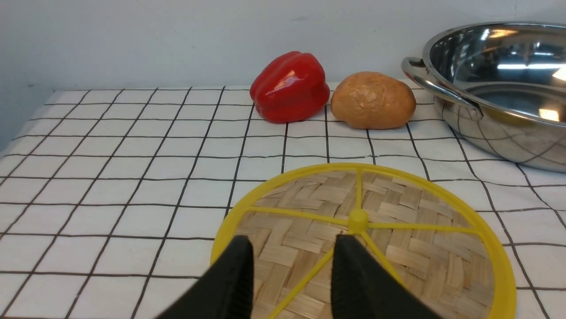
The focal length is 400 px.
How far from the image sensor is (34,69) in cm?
53.6

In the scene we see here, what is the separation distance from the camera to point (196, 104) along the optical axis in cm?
51.4

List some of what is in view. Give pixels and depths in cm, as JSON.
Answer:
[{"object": "lid", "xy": [420, 248], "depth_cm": 29.3}, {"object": "empty steel pot", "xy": [499, 89], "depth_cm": 49.5}]

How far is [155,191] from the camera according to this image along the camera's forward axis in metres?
0.380

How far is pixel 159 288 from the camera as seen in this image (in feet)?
0.964

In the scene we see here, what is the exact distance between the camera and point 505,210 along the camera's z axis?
1.133 feet

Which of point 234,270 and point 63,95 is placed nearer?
point 234,270

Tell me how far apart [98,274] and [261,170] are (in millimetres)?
171

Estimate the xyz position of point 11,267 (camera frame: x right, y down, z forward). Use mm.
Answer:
(-212, 80, 311)

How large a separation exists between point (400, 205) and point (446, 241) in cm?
5.0

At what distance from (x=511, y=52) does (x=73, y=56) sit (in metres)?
0.556

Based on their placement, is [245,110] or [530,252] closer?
[530,252]

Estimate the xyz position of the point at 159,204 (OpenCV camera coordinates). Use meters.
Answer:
(-0.114, 0.037, 0.365)

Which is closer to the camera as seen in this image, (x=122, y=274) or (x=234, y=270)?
(x=234, y=270)

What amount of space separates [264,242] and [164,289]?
3.18 inches

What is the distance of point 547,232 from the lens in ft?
1.061

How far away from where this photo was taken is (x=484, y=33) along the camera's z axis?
0.483 metres

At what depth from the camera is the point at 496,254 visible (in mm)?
288
